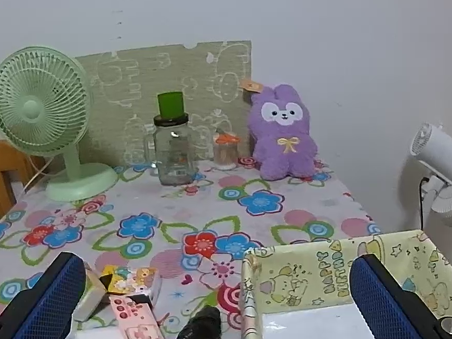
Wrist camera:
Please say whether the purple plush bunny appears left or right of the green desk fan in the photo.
right
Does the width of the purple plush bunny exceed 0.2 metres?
no
